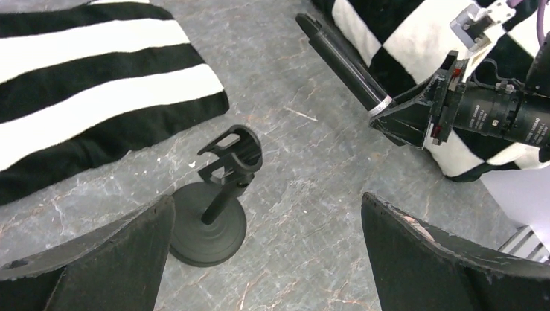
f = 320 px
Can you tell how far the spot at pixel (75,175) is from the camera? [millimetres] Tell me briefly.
In camera coordinates, the spot at pixel (75,175) has a depth of 387 millimetres.

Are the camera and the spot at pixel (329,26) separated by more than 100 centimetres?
No.

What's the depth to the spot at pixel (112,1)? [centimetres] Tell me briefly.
From the lens, the spot at pixel (112,1) is about 47.9 centimetres away.

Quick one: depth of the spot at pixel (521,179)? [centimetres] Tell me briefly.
The spot at pixel (521,179) is at a depth of 68.4 centimetres.

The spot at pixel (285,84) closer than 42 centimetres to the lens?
No.

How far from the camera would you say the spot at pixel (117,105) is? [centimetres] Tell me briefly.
In this image, the depth of the spot at pixel (117,105) is roughly 40.6 centimetres.

